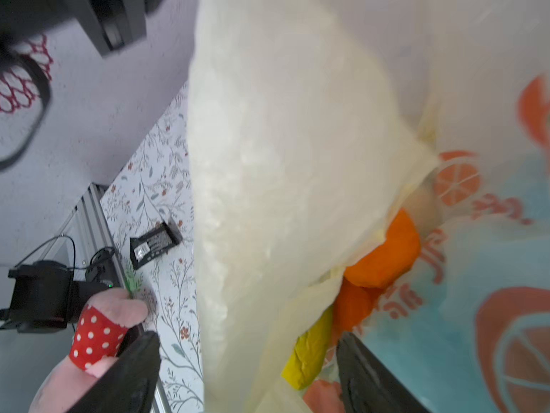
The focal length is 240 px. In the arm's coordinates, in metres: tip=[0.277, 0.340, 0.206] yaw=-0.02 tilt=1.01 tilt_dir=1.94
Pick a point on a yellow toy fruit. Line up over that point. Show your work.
Yellow toy fruit: pixel (310, 353)
Where the gripper would land: (303, 338)
Offset right in the picture ≈ 0.002 m
Offset up in the picture ≈ -0.008 m
Picture right, in the arm's axes = (cos(yaw), sin(yaw)) = (cos(-0.02), sin(-0.02)) = (1.000, -0.020)
Picture up, in the arm's axes = (-sin(yaw), cos(yaw)) = (0.020, 1.000)
Move = offset right × picture right + offset up × picture up = 0.002 × (1.000, -0.020) + (-0.008) × (0.020, 1.000) = (0.002, -0.008) m
Goal = tip + move = (0.277, 0.340) + (0.002, -0.008) = (0.279, 0.332) m
Distance to move = √(0.002² + (-0.008)²) = 0.008 m
Lined up already (within 0.02 m)? 0.008 < 0.02, so yes
